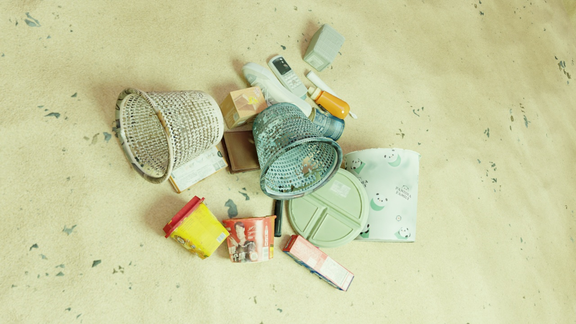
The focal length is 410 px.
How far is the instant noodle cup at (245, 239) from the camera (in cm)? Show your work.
Edge pixels: (222, 223), (274, 223)
Actual size parallel to the image plane: about 13.1 cm
Size in pixels = 274 - 222 = 52 px
Depth = focal length * actual size / size in pixels = 410 * 13.1 / 52 = 103.3 cm
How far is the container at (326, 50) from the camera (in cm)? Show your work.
Edge pixels: (335, 29), (311, 66)
Actual size parallel to the image plane: about 14.3 cm
Size in pixels = sqrt((335 - 311)^2 + (66 - 29)^2) = 44 px
Depth = focal length * actual size / size in pixels = 410 * 14.3 / 44 = 133.2 cm
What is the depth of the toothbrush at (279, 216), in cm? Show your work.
Edge pixels: (279, 199), (276, 237)
Actual size parallel to the image plane: about 10.5 cm
Size in pixels = sqrt((279 - 276)^2 + (237 - 199)^2) = 38 px
Depth = focal length * actual size / size in pixels = 410 * 10.5 / 38 = 113.3 cm
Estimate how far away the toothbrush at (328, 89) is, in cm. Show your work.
Edge pixels: (307, 72), (357, 118)
Actual size parallel to the image plane: about 22.1 cm
Size in pixels = sqrt((357 - 307)^2 + (118 - 72)^2) = 68 px
Depth = focal length * actual size / size in pixels = 410 * 22.1 / 68 = 133.2 cm
